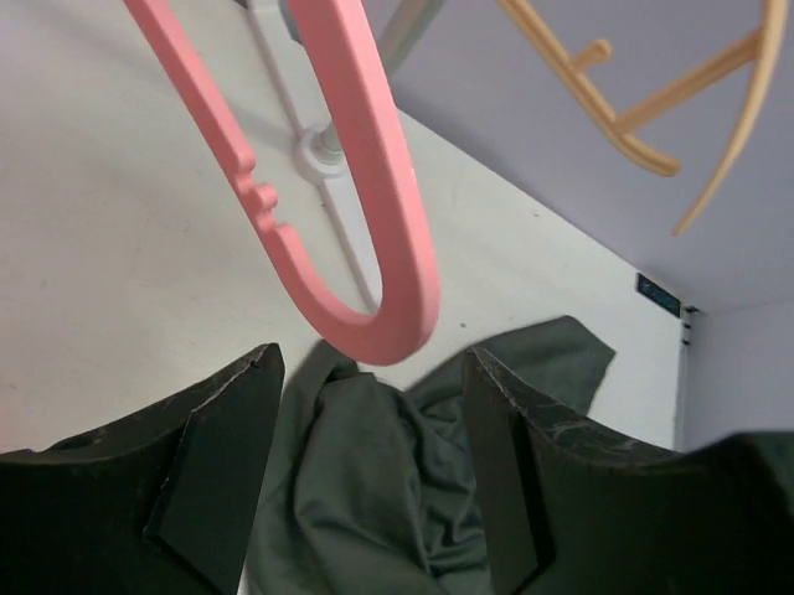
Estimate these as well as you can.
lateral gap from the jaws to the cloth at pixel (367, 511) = Left 13mm.
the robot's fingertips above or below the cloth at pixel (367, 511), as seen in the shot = Above.
